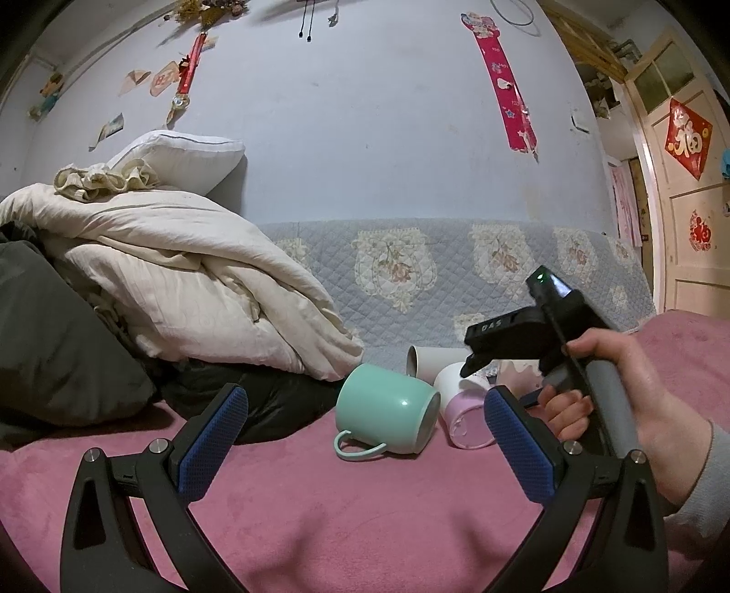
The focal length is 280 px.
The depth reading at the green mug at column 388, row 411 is 25.8 centimetres.
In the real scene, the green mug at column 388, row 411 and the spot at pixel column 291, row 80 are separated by 96.3 centimetres, point to point.
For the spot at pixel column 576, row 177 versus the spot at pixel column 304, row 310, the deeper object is the spot at pixel column 576, row 177.
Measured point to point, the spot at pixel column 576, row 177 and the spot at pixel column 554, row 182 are 13.8 centimetres apart.
